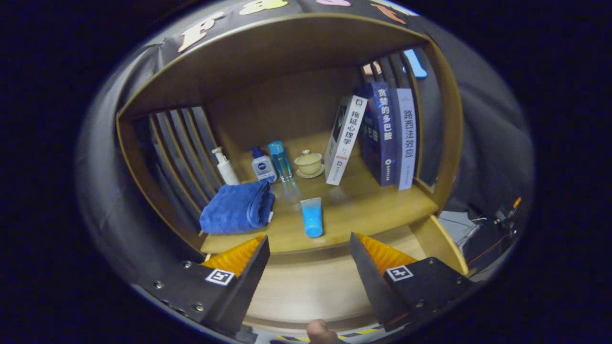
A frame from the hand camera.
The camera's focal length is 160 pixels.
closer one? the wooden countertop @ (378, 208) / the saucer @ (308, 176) The wooden countertop
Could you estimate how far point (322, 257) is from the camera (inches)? Approx. 13 inches
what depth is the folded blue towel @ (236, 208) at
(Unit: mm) Approx. 291 millimeters
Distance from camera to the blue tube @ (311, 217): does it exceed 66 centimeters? No
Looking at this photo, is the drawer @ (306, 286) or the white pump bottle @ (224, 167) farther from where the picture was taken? The white pump bottle
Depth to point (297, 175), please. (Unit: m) Approx. 0.49 meters
